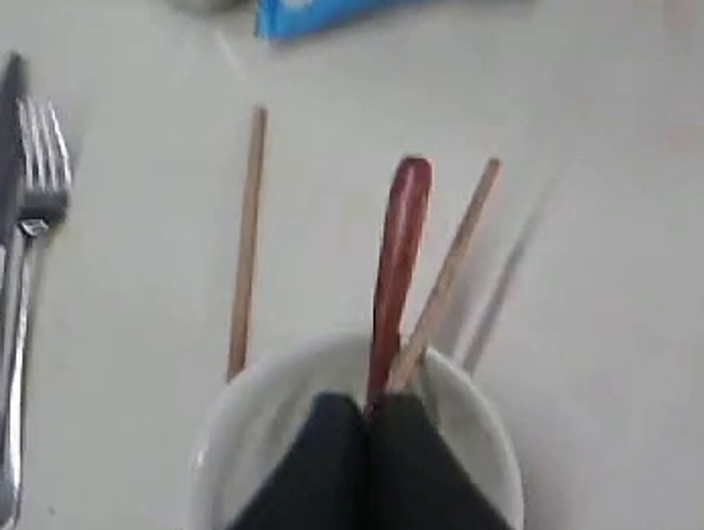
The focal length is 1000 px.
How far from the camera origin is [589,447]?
0.42 meters

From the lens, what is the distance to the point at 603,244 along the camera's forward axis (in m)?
0.44

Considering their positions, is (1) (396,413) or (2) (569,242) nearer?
(1) (396,413)

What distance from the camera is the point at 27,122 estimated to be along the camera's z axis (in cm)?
51.7

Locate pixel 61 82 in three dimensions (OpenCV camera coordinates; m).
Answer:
(-0.153, -0.096, 0.522)

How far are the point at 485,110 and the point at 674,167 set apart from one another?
8.8cm

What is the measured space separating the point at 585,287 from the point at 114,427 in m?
0.22

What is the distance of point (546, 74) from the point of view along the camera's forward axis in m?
0.47

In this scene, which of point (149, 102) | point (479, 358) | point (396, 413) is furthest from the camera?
point (149, 102)

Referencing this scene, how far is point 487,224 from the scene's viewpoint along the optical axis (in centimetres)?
45.2

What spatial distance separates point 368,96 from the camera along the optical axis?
1.584ft

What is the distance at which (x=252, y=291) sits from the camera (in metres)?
0.47

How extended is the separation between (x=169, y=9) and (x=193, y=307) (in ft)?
0.54

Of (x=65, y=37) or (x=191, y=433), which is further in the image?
(x=65, y=37)

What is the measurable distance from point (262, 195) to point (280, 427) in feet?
0.38

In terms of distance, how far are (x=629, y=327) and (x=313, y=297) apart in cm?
13.9

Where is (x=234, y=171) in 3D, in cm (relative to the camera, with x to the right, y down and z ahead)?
(-5.8, -4.6, 48.6)

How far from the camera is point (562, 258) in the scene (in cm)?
44.1

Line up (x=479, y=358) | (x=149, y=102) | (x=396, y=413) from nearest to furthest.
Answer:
(x=396, y=413) < (x=479, y=358) < (x=149, y=102)

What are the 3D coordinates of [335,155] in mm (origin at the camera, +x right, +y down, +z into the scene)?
(-8, -53, 477)

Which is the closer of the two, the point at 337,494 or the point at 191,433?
the point at 337,494

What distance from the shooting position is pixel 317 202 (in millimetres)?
472

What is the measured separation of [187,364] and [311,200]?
3.76 inches
